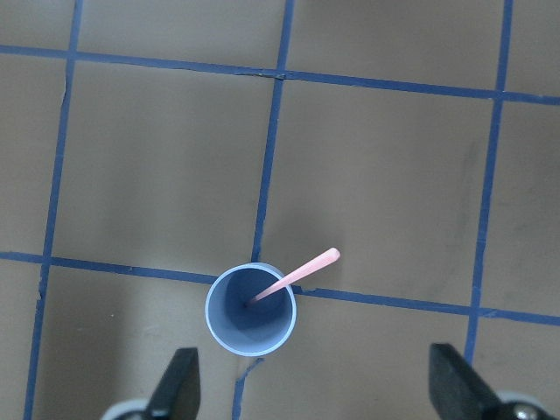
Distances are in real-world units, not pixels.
- From pixel (31, 234), how far is pixel (434, 109)?
- 48.9 cm
- Tell me how far into the scene pixel (31, 234) sits, measured from the camera.
- 48.0 cm
- How far apart are pixel (127, 261) and pixel (545, 29) in real space, point to point?
- 54.2 cm
- Is pixel (358, 79) less than 60 cm away from where the picture was taken? Write 1 for yes and 0 for no.
- 1
- What is the distance between the camera and pixel (127, 261)?
- 47.8 cm
- depth from camera for pixel (434, 109)
- 45.6 cm
